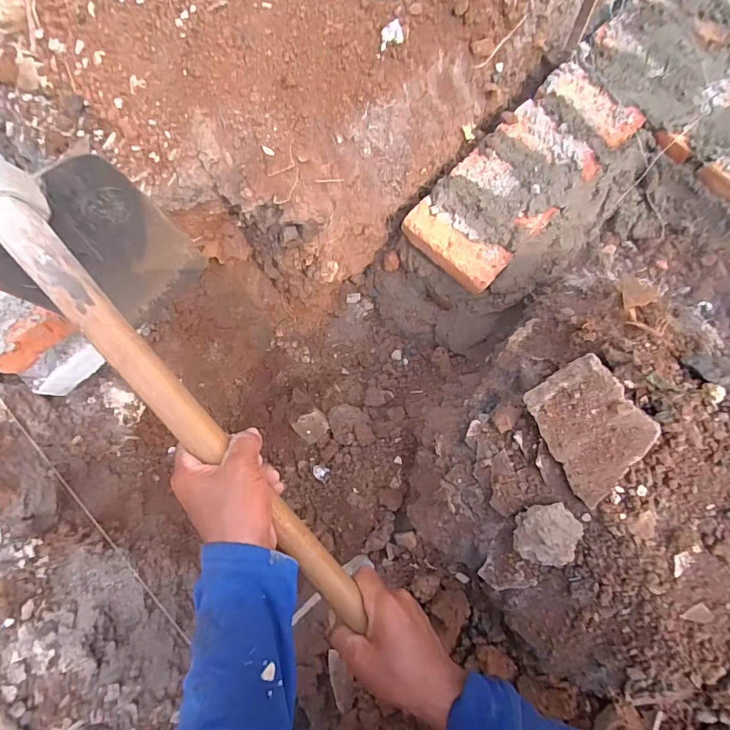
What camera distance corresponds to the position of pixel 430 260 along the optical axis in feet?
2.28

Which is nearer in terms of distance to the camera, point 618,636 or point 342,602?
point 342,602

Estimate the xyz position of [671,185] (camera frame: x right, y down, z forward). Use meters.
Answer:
(0.509, -0.298, 0.719)

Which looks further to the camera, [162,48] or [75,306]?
[162,48]

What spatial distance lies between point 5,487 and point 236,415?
1.170 ft

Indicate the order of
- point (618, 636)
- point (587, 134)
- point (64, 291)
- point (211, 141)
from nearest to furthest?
point (64, 291) → point (618, 636) → point (211, 141) → point (587, 134)

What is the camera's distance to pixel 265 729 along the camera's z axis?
0.30 m

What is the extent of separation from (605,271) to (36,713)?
37.76 inches

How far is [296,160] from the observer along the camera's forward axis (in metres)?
0.56

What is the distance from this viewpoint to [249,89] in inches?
21.72

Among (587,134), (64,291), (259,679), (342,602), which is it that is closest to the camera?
(259,679)

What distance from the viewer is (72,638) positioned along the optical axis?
543 millimetres

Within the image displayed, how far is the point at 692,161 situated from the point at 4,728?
1225mm

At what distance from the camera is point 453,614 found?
0.56 metres

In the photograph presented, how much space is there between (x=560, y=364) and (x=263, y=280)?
0.51 metres

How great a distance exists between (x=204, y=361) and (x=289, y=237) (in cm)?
36.4

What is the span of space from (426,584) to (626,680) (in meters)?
0.24

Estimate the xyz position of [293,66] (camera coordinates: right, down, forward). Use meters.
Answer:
(-0.090, -0.379, 0.549)

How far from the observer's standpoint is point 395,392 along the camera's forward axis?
0.77 meters

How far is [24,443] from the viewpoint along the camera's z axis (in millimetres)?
661

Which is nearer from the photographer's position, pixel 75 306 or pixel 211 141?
pixel 75 306

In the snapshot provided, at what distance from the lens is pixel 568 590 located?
49.0 centimetres

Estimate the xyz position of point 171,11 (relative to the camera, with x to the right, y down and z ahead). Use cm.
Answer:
(-25.5, -46.6, 57.1)
